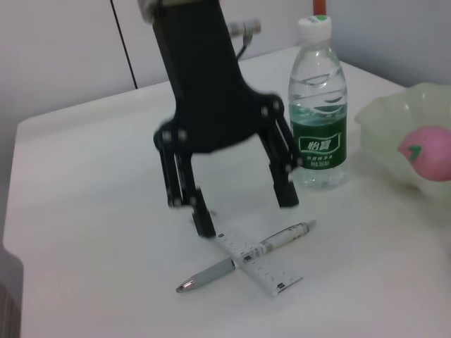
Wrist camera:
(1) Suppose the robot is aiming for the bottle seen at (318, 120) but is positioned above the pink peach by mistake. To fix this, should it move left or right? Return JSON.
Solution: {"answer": "left"}
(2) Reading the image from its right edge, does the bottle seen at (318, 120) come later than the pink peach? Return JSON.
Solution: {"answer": "yes"}
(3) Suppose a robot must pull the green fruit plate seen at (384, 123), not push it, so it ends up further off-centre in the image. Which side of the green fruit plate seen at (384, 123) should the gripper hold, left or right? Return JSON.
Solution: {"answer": "right"}
